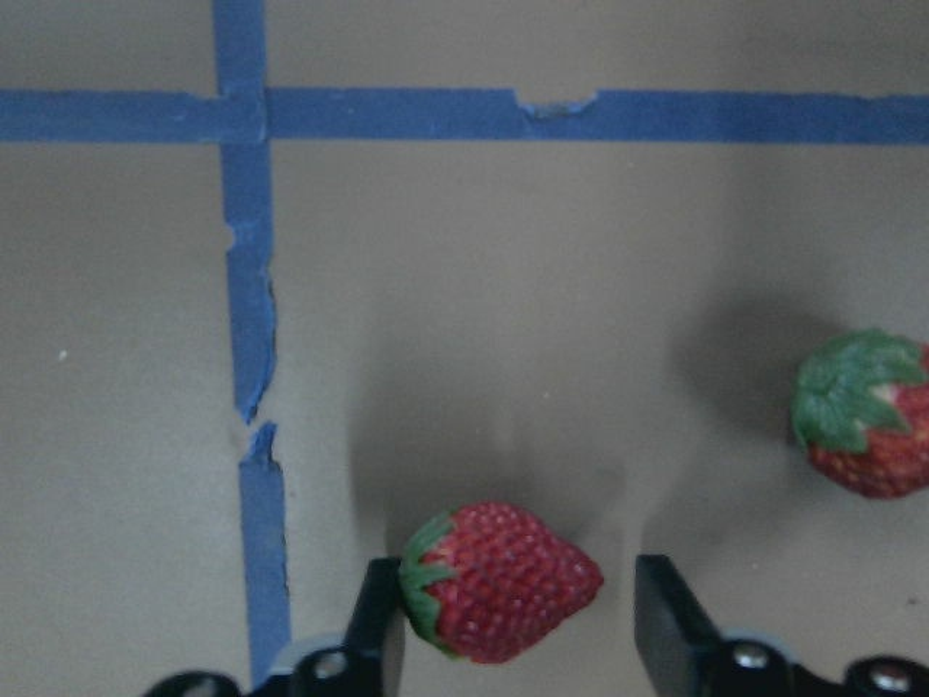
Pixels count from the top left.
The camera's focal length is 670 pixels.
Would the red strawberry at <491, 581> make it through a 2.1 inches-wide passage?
Yes.
